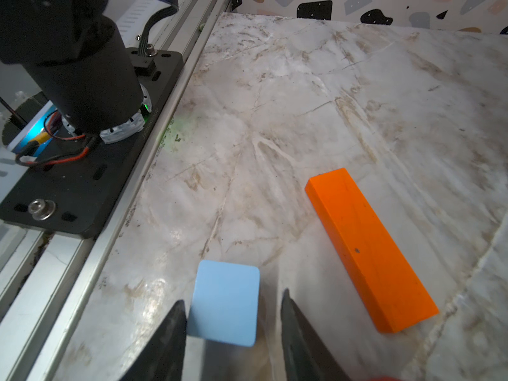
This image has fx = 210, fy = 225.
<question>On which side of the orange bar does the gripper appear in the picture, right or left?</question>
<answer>left</answer>
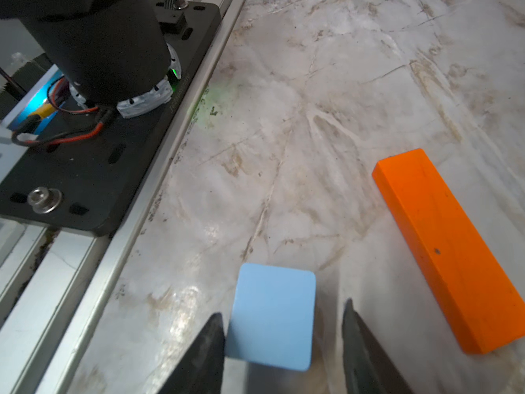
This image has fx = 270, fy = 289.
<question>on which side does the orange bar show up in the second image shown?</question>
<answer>right</answer>
